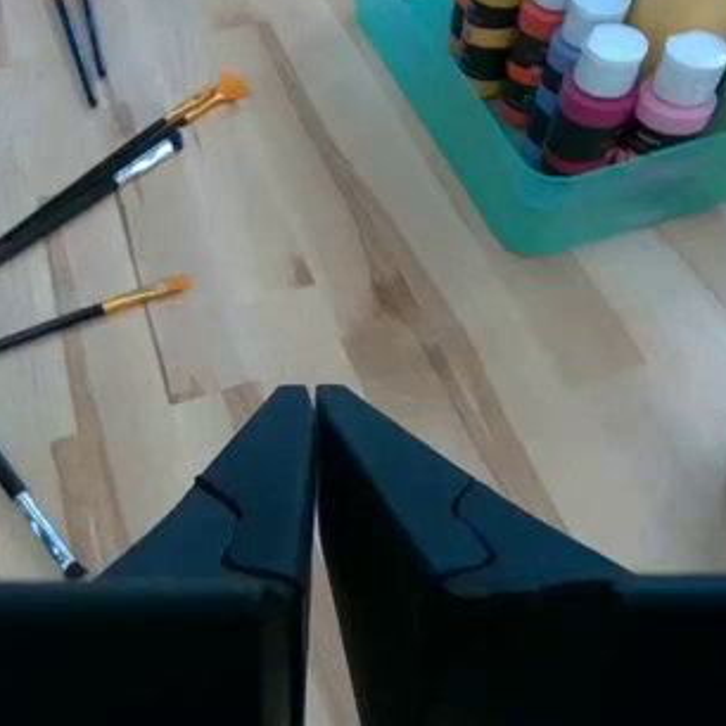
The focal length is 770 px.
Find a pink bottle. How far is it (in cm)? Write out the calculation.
Position in the image: (599, 96)
Edges: (560, 90), (632, 113)
Size in the image = sqrt((632 - 560)^2 + (113 - 90)^2) = 76 px
Physical size ≈ 3.4 cm
Depth = focal length * physical size / size in the image = 770 * 3.4 / 76 = 34.4 cm
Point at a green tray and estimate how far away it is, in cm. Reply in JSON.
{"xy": [546, 212], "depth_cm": 35.9}
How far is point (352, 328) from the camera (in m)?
0.38
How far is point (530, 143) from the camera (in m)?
0.43
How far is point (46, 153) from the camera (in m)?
0.46
